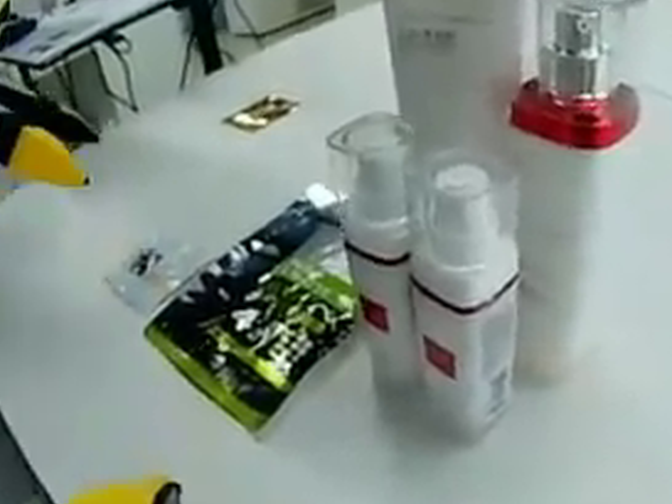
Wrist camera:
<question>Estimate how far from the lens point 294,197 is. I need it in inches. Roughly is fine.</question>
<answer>15 inches</answer>
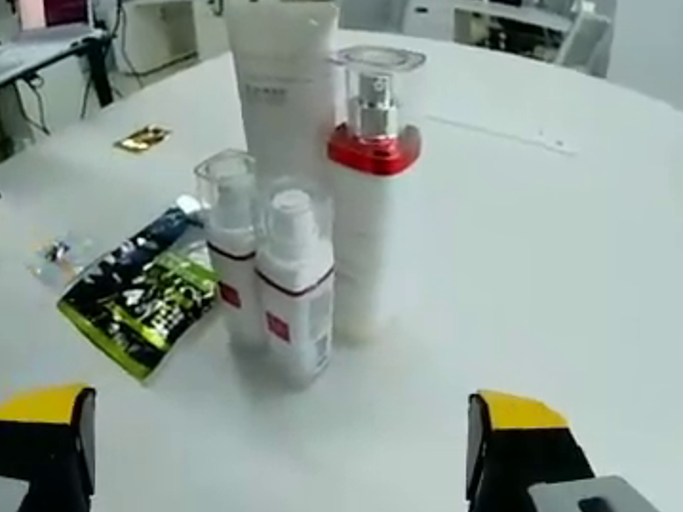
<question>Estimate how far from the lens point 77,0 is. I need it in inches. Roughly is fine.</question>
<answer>19 inches</answer>
